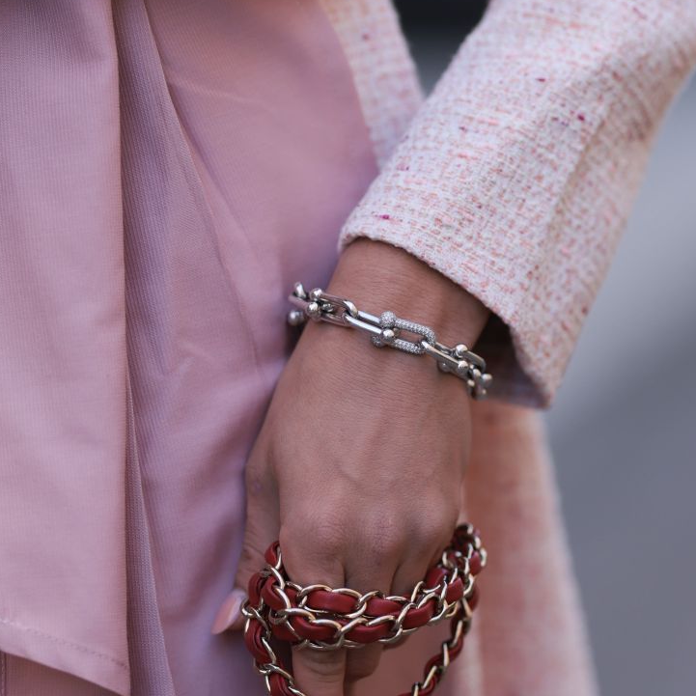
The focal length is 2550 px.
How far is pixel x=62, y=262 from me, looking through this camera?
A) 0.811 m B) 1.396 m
A) 0.811 m
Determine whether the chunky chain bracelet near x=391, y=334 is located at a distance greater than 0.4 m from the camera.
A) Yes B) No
A) Yes
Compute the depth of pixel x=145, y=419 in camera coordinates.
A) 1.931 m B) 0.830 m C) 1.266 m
B) 0.830 m
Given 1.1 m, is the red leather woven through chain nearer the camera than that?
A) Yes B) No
A) Yes
